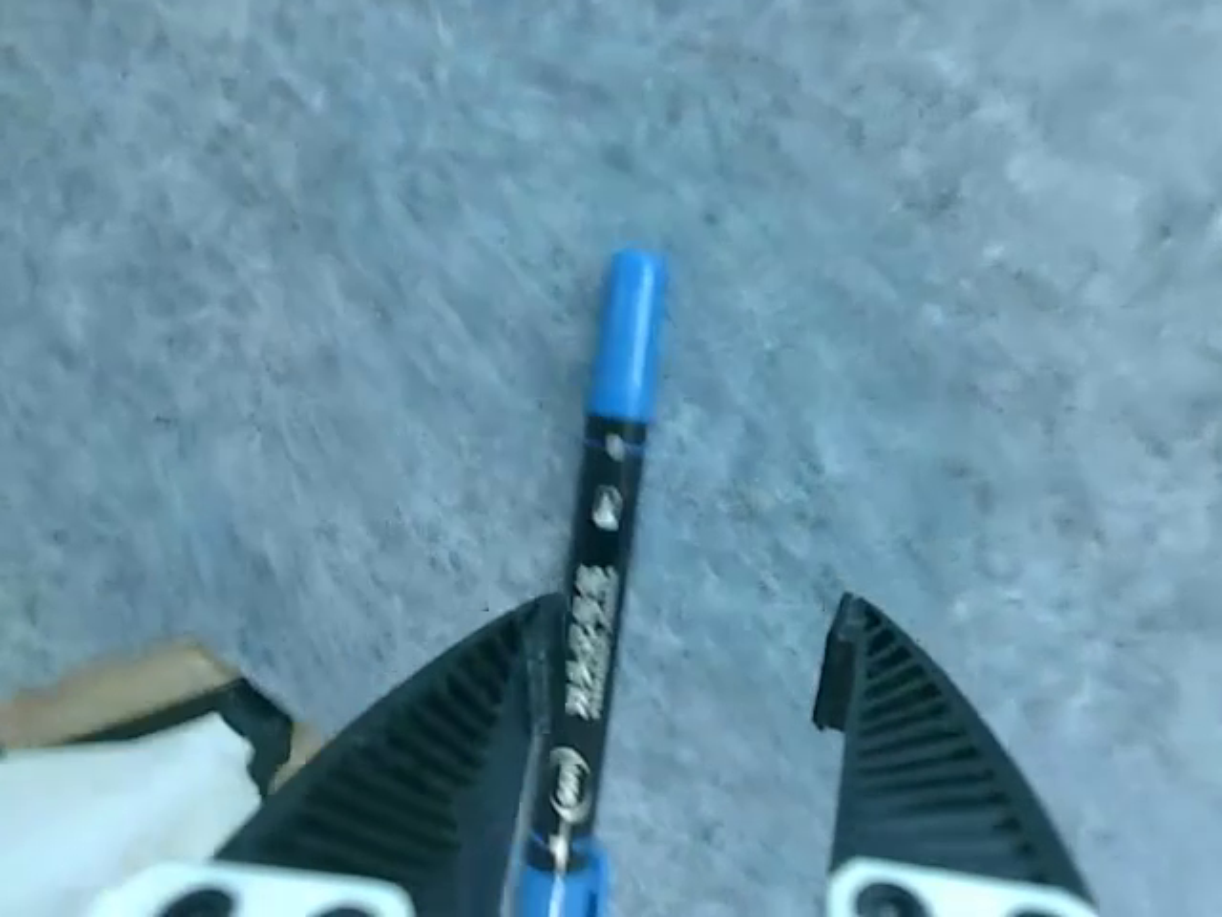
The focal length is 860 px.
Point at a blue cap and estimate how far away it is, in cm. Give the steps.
Pixel: (634, 295)
Edge pixels: (618, 420), (642, 251)
Size in the image = √((642 − 618)² + (420 − 251)²) = 171 px
Physical size ≈ 2.7 cm
Depth = focal length × physical size ÷ size in the image = 860 × 2.7 ÷ 171 = 13.6 cm
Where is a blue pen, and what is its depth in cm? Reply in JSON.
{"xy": [562, 877], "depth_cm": 13.9}
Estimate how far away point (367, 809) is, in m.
0.086
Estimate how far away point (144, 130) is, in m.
0.154
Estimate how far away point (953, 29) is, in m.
0.131
